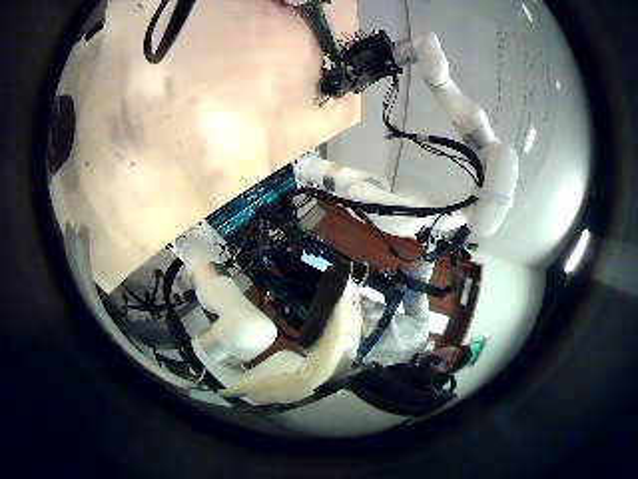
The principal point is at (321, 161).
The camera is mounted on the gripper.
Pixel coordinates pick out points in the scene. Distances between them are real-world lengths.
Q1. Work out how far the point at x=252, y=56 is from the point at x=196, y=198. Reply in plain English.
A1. Around 33.1 centimetres, point to point.

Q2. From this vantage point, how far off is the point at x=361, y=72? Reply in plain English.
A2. Looks like 41.4 centimetres.

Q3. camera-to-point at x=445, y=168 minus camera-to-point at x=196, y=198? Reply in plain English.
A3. Looks like 67.8 centimetres.

